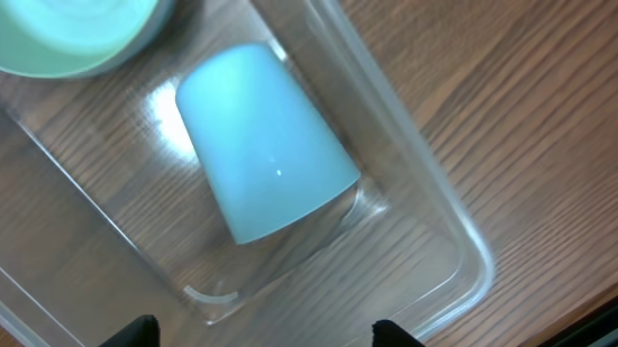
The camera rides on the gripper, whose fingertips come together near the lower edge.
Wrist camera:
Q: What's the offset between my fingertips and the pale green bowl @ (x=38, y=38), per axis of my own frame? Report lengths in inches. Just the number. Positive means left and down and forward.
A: (4.7, -2.6, 5.4)
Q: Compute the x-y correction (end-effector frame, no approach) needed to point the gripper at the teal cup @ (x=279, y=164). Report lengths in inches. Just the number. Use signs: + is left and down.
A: (-0.2, -0.6)
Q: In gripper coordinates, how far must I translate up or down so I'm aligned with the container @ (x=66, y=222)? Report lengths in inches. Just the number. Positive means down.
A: 2.0
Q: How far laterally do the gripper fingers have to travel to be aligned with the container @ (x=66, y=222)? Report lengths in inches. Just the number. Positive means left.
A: 5.5
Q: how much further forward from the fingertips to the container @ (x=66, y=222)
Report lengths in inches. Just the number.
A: 5.8
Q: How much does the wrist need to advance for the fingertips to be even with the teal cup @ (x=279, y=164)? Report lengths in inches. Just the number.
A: 3.3
